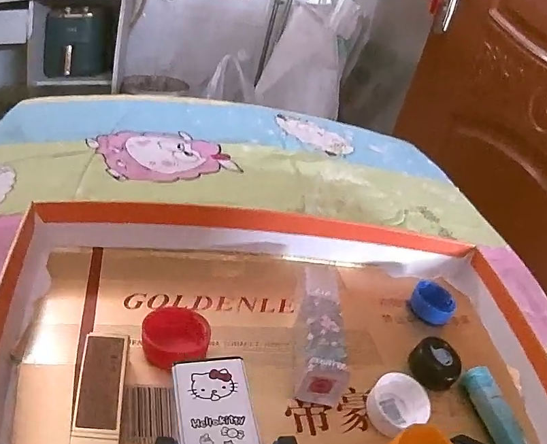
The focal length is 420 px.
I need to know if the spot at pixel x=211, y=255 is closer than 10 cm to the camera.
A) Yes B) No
B
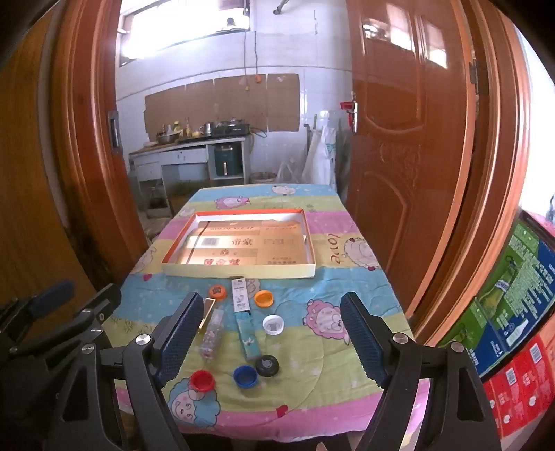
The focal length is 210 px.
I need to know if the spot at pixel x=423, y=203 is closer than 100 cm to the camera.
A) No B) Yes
B
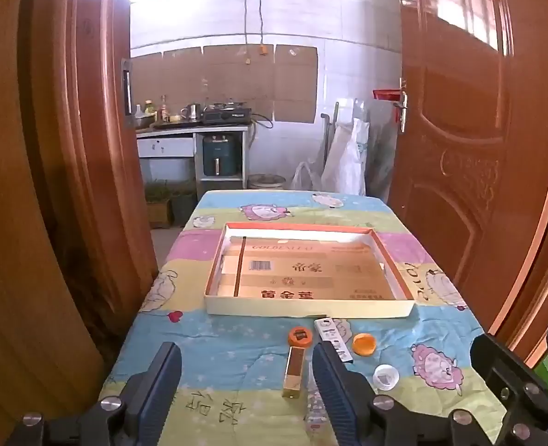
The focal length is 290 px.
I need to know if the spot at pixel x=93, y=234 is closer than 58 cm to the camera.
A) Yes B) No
A
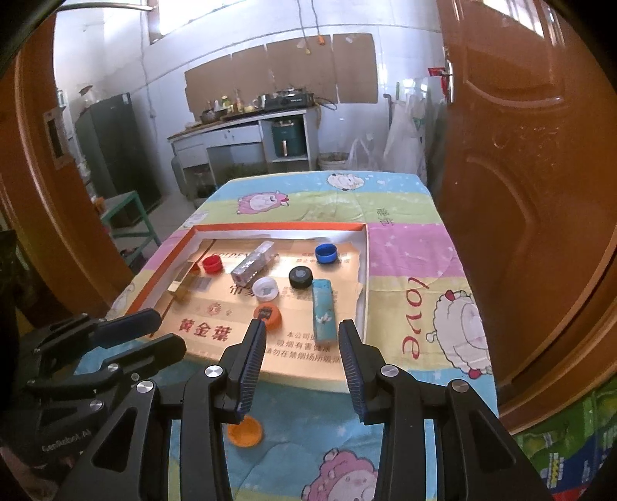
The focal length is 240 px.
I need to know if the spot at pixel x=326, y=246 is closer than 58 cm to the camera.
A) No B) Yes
B
